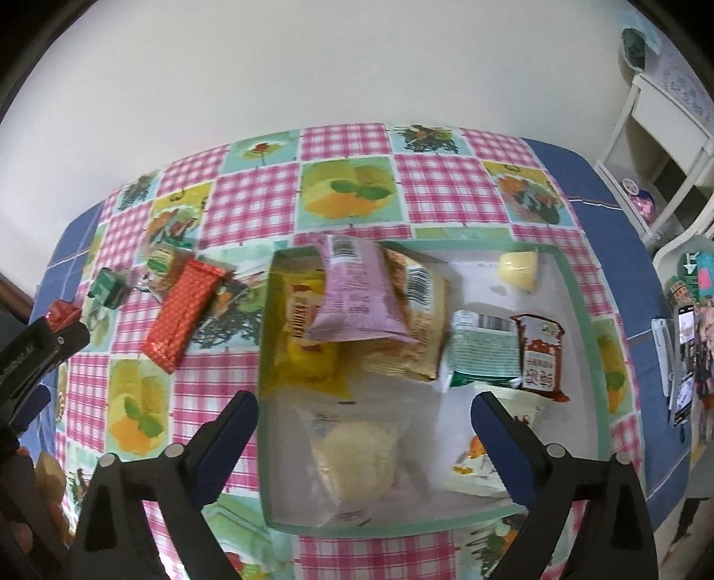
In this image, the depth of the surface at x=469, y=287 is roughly 245 mm.
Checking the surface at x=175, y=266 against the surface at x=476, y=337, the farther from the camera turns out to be the surface at x=175, y=266.
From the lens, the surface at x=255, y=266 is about 268 mm away.
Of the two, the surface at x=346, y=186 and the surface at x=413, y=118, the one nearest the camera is the surface at x=346, y=186.
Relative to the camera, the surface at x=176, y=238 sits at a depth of 289 mm.
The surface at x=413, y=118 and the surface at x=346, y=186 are 193 mm apart.
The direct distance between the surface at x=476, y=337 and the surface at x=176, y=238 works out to 361 mm.
